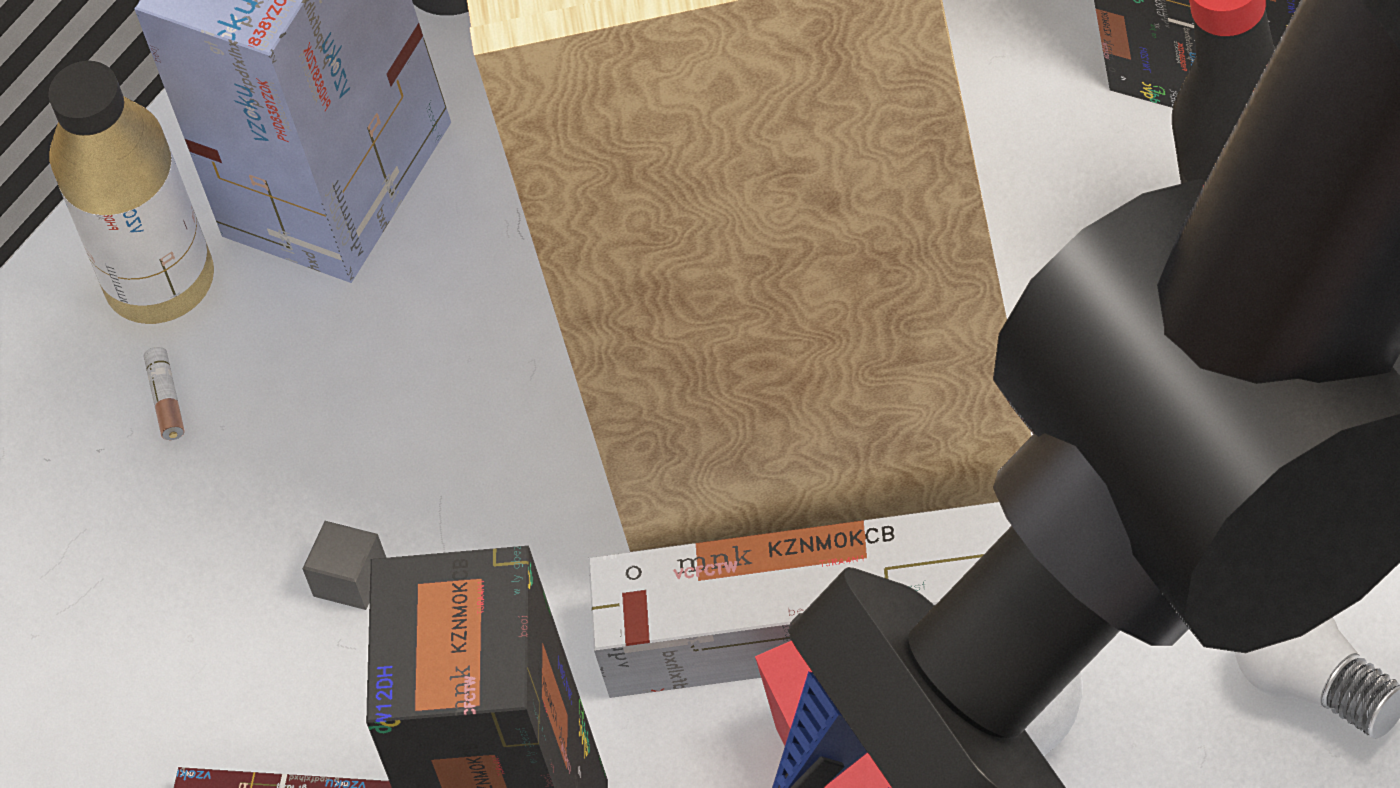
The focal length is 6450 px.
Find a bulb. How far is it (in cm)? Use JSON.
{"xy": [1326, 678], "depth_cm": 261.7}
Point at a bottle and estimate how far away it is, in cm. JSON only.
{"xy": [126, 198], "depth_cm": 276.6}
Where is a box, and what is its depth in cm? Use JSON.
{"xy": [300, 117], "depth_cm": 274.1}
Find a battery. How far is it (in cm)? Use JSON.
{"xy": [164, 393], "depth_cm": 281.0}
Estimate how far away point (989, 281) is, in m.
2.573
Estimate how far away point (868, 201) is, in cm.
251.6
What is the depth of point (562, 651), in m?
2.588
